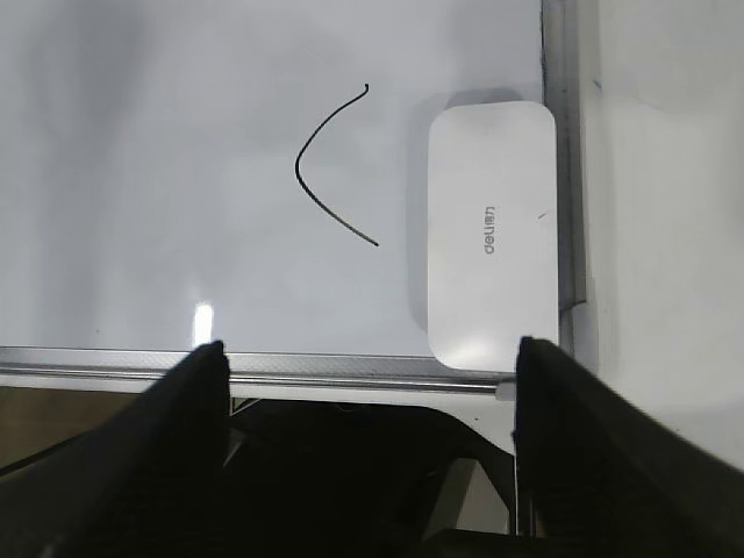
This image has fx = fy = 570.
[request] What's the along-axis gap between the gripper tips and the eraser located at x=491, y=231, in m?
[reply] 0.147
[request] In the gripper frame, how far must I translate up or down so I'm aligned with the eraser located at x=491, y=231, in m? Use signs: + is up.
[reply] -0.026
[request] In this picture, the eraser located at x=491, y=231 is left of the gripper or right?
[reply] right
